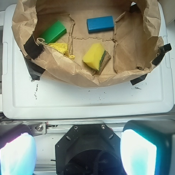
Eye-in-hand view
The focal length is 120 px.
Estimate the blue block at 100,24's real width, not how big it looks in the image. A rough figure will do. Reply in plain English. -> Approximately 3cm.
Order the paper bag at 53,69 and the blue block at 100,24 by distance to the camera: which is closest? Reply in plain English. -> Pretty sure it's the paper bag.
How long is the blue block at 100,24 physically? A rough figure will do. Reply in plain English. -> That's around 6cm.
